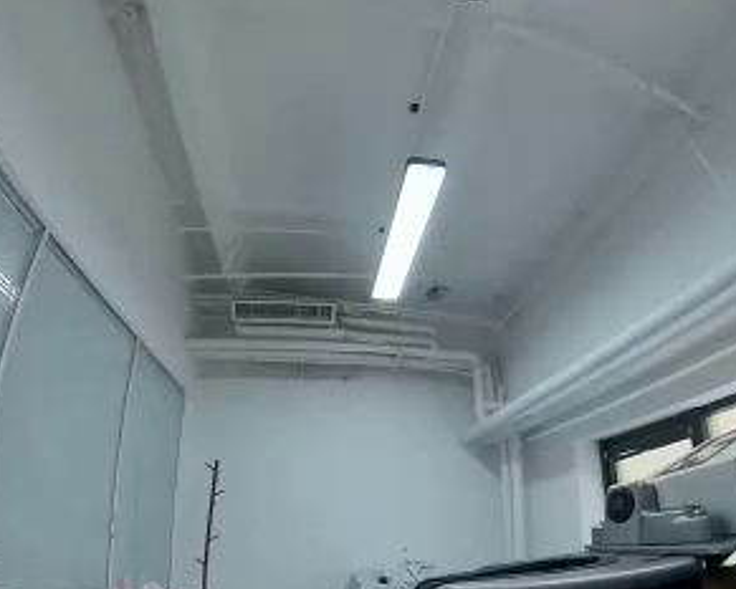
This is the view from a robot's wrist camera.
(1) Point <236, 208> — depth?
Solution: 2.92 m
(2) Range to point <13, 221>?
Solution: 1.23 m
(3) Estimate the camera's range to point <180, 484>.
Solution: 2.75 m
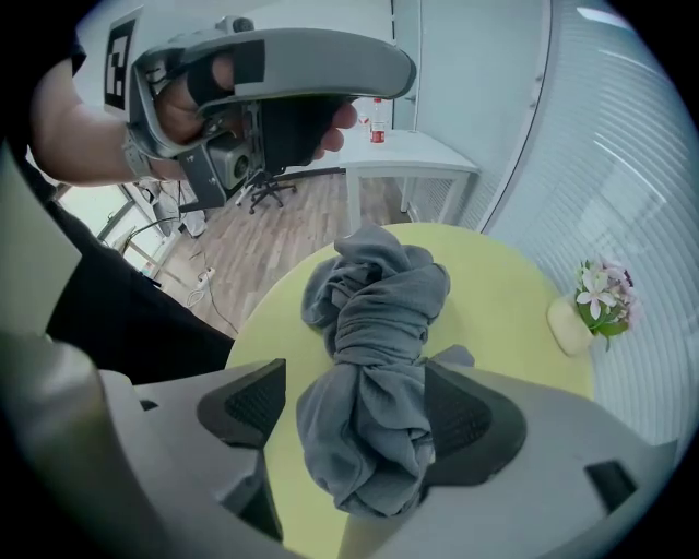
(4) Point <318, 254> — depth?
Solution: 0.34 m
(5) Range to point <452, 251>?
Solution: 0.32 m
(6) Estimate the camera's range to point <204, 281>.
Solution: 1.17 m
